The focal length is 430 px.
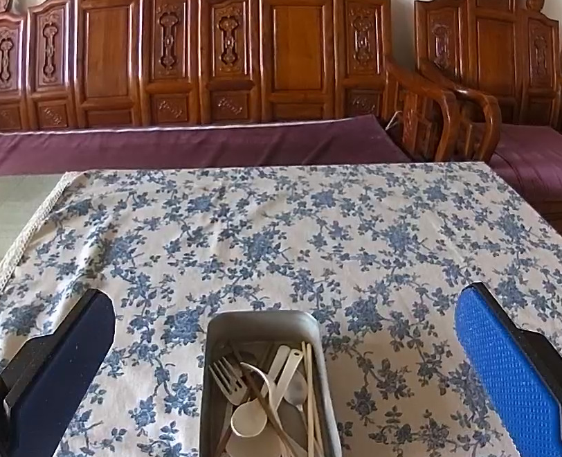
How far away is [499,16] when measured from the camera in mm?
1397

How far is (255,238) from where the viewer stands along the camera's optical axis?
0.70 meters

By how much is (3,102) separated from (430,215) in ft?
5.33

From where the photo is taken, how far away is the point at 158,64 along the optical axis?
1417 mm

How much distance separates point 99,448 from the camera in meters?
0.37

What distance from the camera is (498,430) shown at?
1.268 feet

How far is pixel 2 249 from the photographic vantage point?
2.094 ft

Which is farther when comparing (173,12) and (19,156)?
(173,12)

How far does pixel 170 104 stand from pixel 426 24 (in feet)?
3.34

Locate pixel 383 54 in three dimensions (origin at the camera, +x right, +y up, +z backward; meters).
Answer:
(0.383, 0.636, -1.447)

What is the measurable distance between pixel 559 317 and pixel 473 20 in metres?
1.34

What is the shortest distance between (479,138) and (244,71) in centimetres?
84.0

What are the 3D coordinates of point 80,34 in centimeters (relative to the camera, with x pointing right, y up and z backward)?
(-76.6, 70.6, -135.8)

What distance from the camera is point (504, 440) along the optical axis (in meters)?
0.38

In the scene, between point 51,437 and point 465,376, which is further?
point 465,376

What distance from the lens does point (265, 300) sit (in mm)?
580

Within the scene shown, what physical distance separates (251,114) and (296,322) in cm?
114.1

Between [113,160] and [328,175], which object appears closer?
[328,175]

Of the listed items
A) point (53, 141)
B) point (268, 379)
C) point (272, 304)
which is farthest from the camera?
point (53, 141)

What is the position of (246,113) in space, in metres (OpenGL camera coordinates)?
(-0.128, 0.412, -1.498)

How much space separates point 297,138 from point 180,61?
520 mm

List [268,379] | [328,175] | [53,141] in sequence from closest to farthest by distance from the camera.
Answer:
1. [268,379]
2. [328,175]
3. [53,141]

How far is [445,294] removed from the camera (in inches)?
22.93
